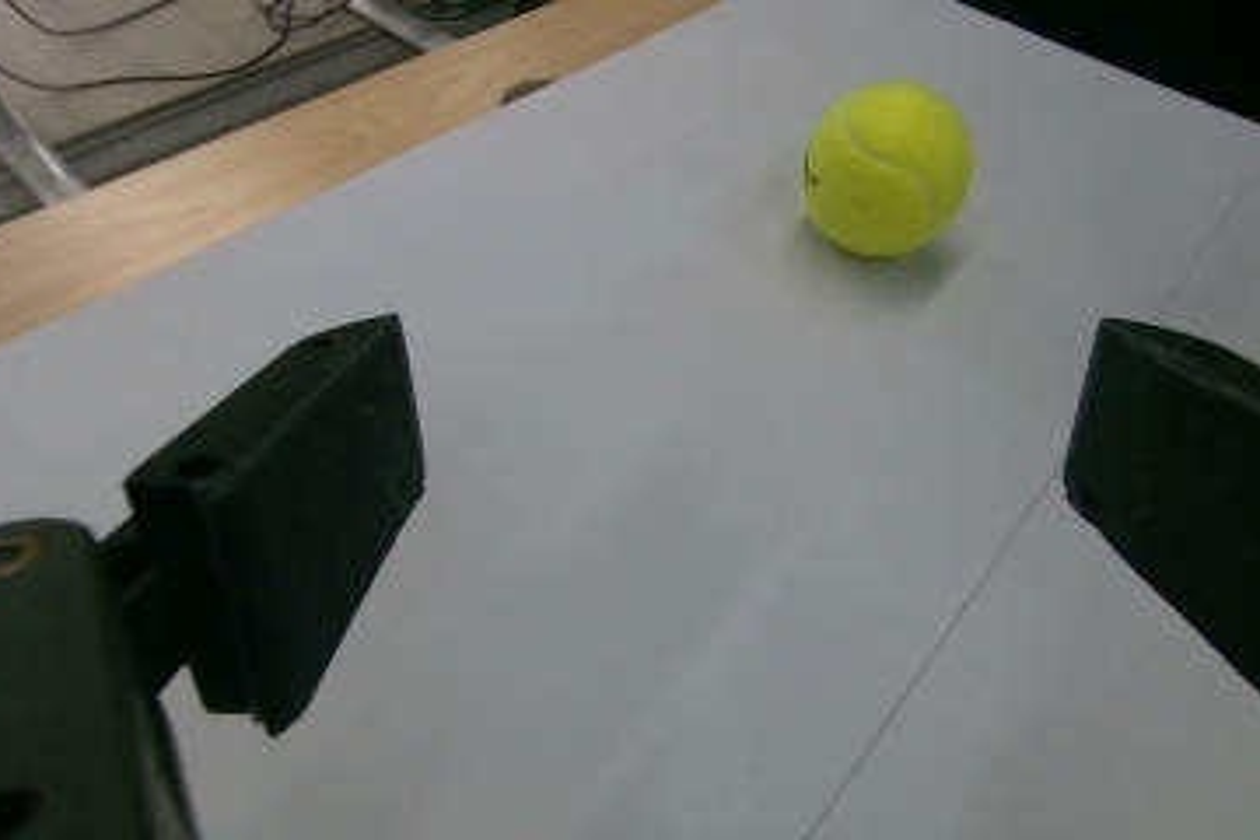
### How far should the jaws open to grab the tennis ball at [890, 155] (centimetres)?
The tennis ball at [890, 155]: about 6.2 centimetres.

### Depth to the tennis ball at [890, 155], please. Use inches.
About 10.9 inches from the camera.

